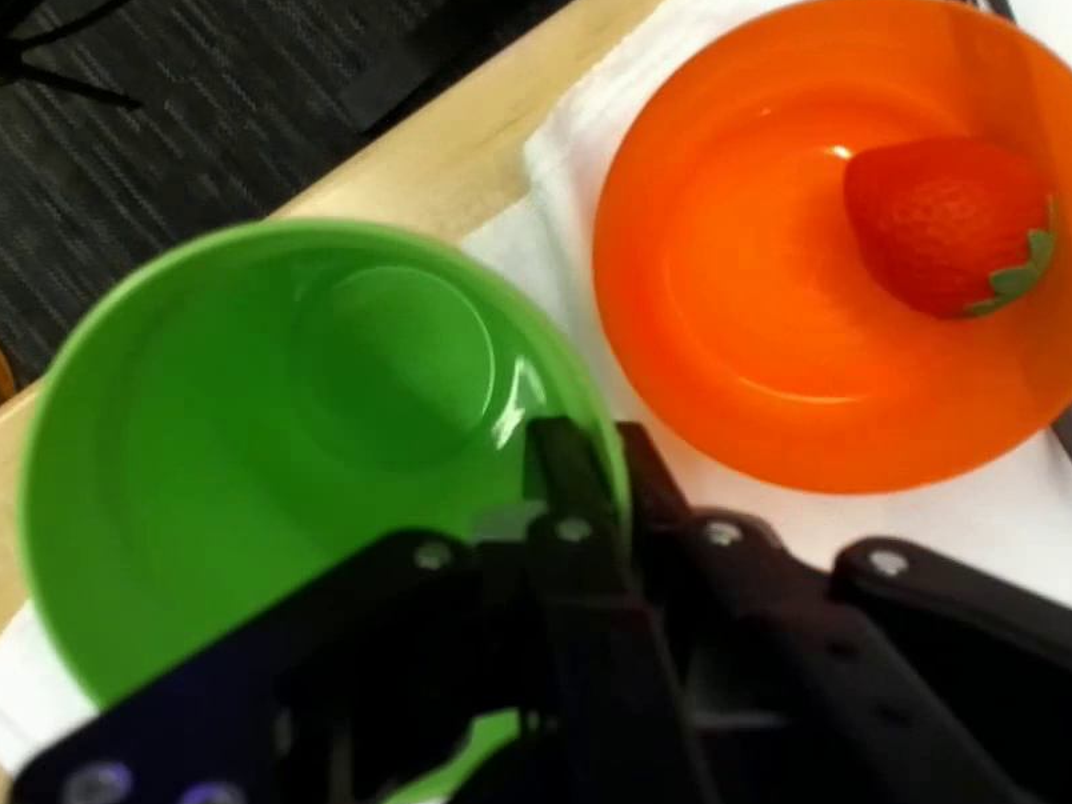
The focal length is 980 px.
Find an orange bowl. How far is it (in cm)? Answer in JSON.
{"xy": [842, 395], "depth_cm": 26.3}
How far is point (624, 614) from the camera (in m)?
0.101
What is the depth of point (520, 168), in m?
0.289
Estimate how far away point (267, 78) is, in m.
1.230
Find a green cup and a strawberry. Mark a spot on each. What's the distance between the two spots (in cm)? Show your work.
Green cup: pixel (303, 382), depth ≈ 23.7 cm
Strawberry: pixel (948, 198), depth ≈ 22.7 cm
Offset in the image plane ≈ 15.7 cm
Depth offset = 23.7 − 22.7 = 1.0 cm
Total distance = √(offset in the image plane² + depth offset²) = √(15.7² + 1.0²) = 15.7 cm
